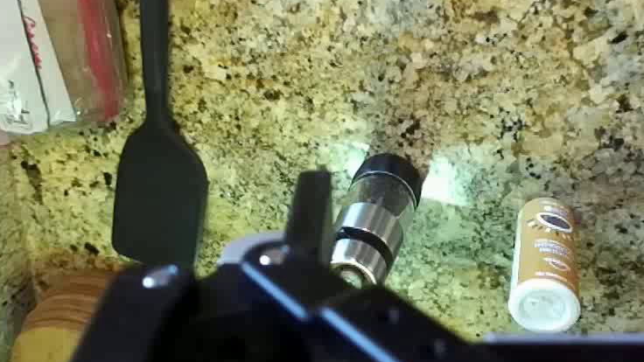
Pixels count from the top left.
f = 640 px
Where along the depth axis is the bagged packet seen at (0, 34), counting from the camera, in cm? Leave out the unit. 52.2
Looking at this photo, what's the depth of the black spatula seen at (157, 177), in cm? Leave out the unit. 64.5
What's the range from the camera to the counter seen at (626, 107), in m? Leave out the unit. 0.471
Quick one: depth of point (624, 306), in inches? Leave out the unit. 22.4
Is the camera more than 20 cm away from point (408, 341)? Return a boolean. false
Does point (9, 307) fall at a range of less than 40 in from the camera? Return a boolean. true
